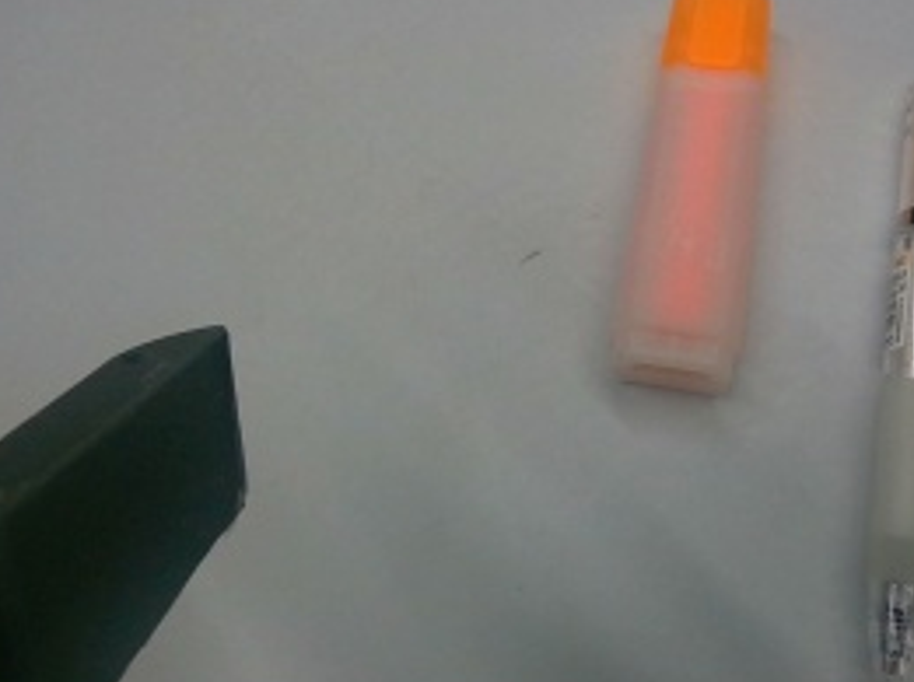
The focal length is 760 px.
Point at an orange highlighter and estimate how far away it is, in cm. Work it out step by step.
Pixel: (695, 183)
Opposite edges: (642, 174), (759, 191)
Size in the image = sqrt((759 - 642)^2 + (191 - 174)^2) = 118 px
Actual size ≈ 2.6 cm
Depth = focal length * actual size / size in the image = 760 * 2.6 / 118 = 16.7 cm
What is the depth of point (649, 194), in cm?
16.5
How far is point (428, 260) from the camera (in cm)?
17.7
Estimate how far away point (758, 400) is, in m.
0.152
